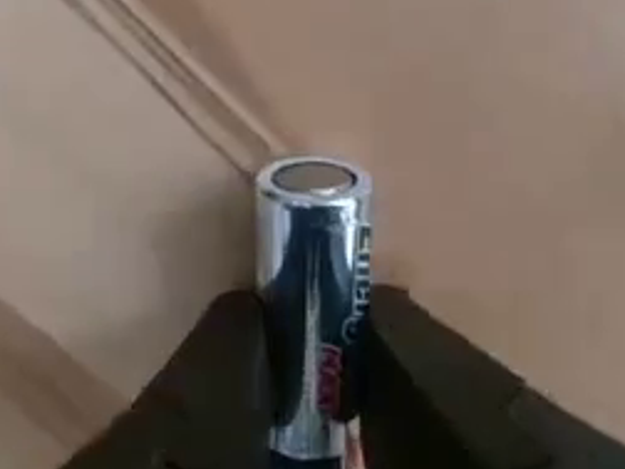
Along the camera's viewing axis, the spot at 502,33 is 4 inches out.
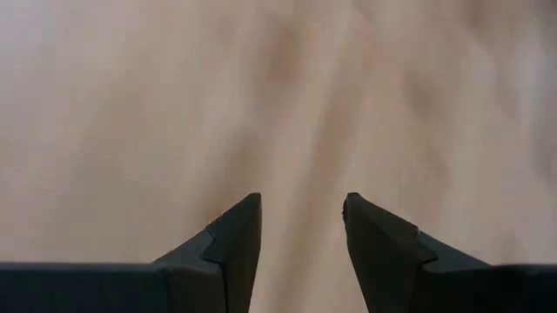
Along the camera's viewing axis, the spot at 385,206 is 9 inches out.
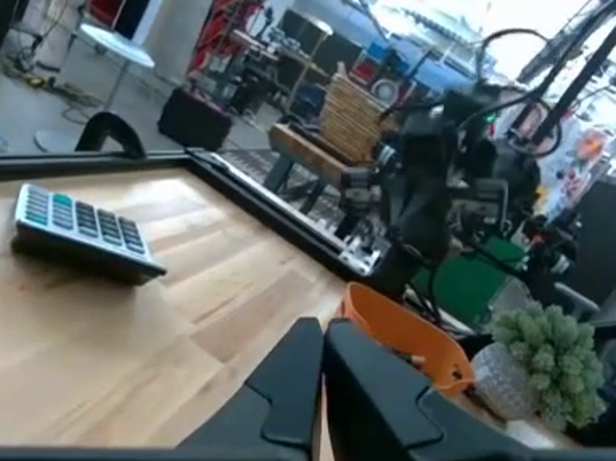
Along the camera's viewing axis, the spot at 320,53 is 199 inches out.
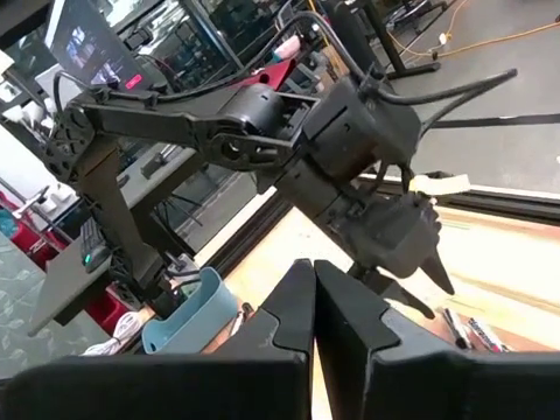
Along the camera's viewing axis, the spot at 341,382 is 3 inches out.
